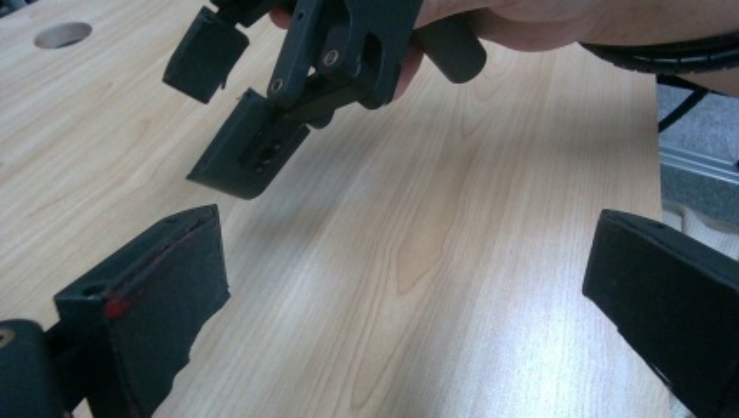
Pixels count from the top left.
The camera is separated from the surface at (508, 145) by 26.5 cm.
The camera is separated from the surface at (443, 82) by 30.9 cm.
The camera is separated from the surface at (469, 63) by 18.5 cm.
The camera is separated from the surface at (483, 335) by 18.4 cm.
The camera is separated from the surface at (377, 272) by 20.5 cm.
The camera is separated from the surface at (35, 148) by 26.5 cm.
